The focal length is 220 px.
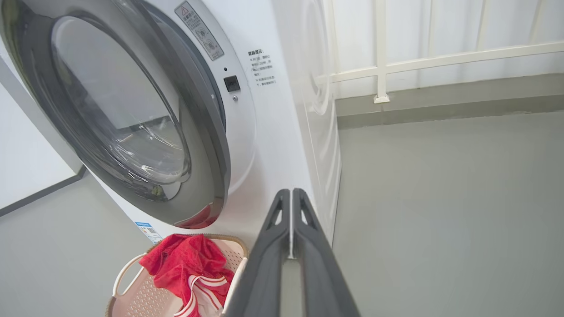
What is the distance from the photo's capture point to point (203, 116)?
250mm

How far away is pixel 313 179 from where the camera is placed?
38.8 cm

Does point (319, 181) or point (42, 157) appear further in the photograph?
point (42, 157)

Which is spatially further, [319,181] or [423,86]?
[423,86]

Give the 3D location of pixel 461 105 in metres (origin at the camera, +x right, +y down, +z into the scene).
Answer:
(0.694, -0.204, 0.835)

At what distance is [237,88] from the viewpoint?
33.1 cm

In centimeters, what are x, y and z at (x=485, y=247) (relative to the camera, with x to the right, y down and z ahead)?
(42.7, 18.8, 44.9)

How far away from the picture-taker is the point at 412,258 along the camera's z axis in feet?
1.55

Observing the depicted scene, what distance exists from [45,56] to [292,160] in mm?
457

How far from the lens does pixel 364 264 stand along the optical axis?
49.4 cm

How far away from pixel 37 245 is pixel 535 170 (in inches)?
68.12

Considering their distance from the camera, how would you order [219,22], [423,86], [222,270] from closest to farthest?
[219,22] < [222,270] < [423,86]

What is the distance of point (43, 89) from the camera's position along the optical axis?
39.5 centimetres

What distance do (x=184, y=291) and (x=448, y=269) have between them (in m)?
0.52

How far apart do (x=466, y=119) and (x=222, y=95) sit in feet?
3.17

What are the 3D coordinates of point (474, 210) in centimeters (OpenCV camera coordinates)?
(47.2, 12.9, 52.9)

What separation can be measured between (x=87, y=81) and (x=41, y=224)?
3.407 ft

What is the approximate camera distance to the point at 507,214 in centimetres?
49.5

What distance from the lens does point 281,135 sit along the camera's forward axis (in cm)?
33.6

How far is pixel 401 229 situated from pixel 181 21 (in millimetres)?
613

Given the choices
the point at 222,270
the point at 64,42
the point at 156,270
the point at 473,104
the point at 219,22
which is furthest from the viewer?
the point at 473,104

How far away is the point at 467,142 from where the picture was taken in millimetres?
744
